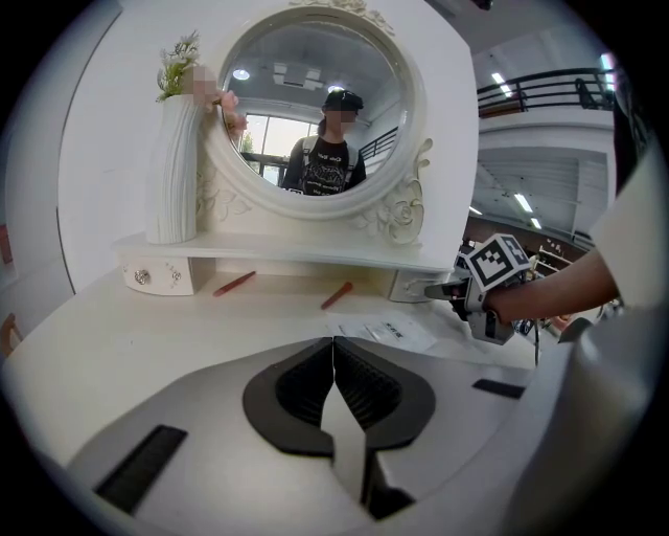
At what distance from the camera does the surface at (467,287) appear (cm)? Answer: 21.9cm.
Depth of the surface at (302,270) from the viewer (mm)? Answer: 367mm.
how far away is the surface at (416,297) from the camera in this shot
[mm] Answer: 339mm.
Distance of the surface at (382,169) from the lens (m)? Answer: 0.327m.
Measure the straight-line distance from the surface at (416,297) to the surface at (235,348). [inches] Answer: 14.2in.
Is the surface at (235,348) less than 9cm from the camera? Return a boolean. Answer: False
